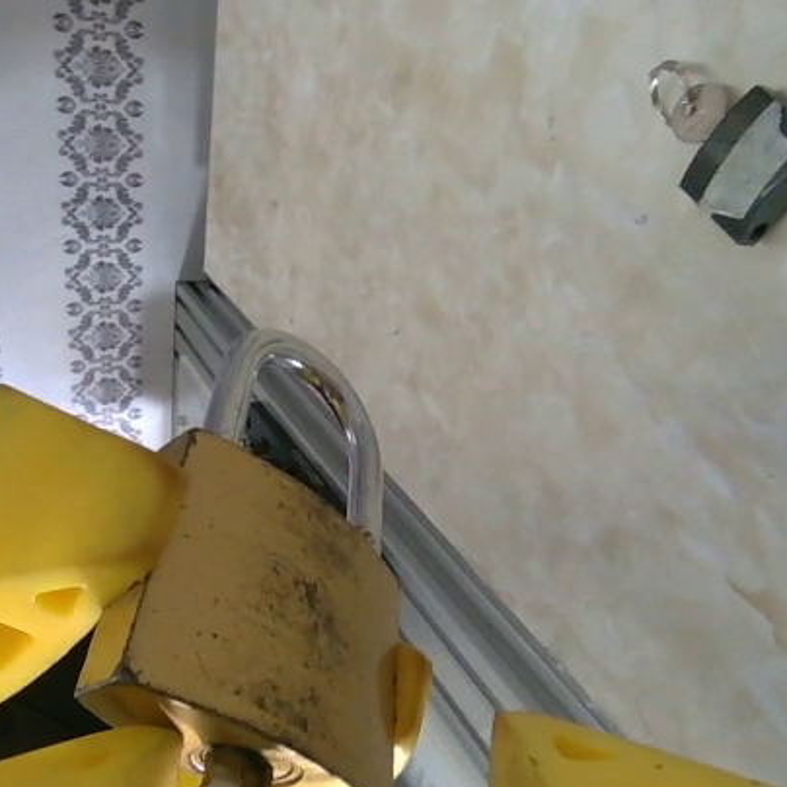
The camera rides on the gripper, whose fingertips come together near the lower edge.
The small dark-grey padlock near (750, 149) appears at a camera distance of 204 mm.
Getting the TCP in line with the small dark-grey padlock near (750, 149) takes 115 mm to the right and 59 mm up.
